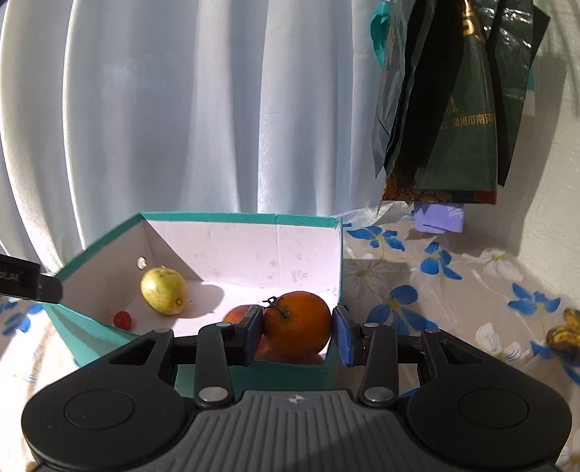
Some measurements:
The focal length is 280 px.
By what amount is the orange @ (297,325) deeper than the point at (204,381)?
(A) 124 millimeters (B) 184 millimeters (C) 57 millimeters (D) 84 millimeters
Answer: (C)
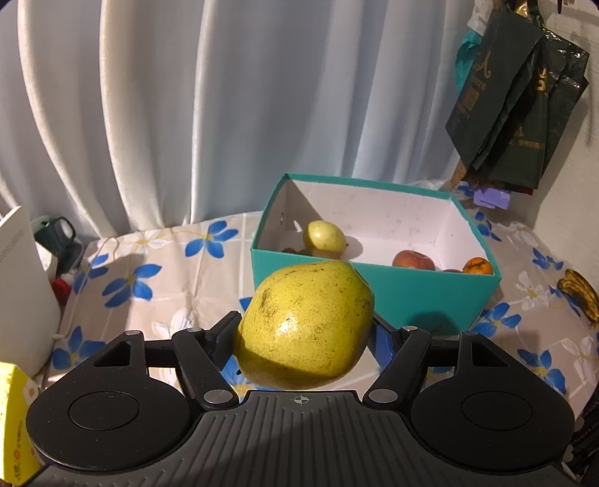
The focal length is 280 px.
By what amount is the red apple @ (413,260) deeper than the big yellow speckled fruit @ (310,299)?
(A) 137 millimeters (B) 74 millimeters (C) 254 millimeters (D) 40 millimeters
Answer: (C)
